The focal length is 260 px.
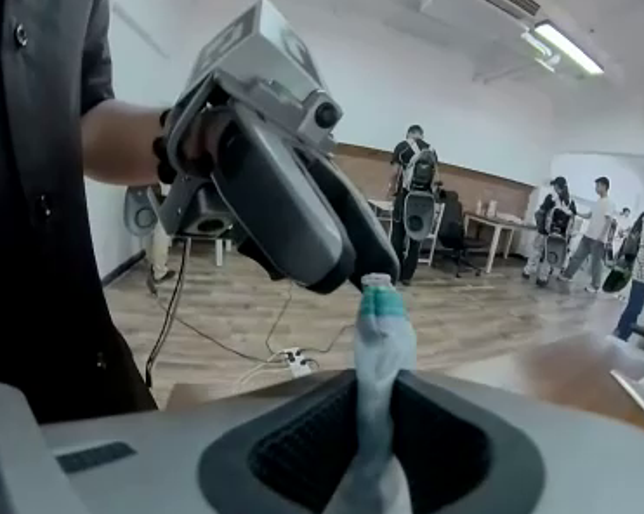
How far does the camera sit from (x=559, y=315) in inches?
78.29

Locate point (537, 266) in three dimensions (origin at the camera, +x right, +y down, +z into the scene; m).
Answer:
(2.835, 0.175, 2.744)

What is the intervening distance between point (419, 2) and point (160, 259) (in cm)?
370.0

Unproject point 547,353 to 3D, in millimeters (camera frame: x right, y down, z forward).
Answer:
(484, 227, 428)

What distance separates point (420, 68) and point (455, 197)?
5.751 feet

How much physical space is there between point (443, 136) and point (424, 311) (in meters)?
2.399

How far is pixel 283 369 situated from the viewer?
1.414 m

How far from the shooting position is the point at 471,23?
1.648 m

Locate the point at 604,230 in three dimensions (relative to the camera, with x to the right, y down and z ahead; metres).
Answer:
(3.725, -0.297, 2.223)

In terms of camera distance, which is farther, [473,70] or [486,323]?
[473,70]

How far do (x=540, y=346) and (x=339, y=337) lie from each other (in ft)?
4.493

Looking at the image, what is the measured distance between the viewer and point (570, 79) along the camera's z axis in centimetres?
219.9

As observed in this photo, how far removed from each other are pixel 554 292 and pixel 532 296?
1.692ft

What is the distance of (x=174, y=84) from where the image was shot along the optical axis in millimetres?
2415

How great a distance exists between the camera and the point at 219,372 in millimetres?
1358

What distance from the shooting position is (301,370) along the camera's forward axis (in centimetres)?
136.5

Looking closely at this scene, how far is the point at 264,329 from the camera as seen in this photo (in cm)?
177.2

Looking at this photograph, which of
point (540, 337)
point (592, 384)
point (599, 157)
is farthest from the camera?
point (599, 157)

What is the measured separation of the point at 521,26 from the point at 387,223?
2728 millimetres

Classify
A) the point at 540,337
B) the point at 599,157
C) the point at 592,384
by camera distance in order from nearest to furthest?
the point at 592,384
the point at 540,337
the point at 599,157

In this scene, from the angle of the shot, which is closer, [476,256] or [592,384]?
[592,384]

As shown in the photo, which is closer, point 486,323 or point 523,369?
point 523,369

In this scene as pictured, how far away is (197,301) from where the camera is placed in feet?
6.573
